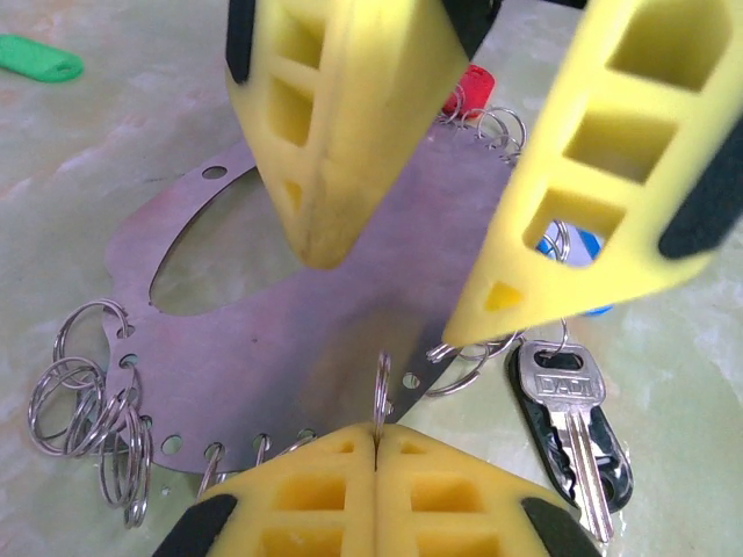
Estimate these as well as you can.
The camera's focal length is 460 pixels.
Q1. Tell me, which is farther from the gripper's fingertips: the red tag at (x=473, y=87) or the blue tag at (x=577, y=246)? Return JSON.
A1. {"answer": "red tag"}

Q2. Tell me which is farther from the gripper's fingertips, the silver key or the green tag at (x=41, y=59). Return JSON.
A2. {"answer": "green tag"}

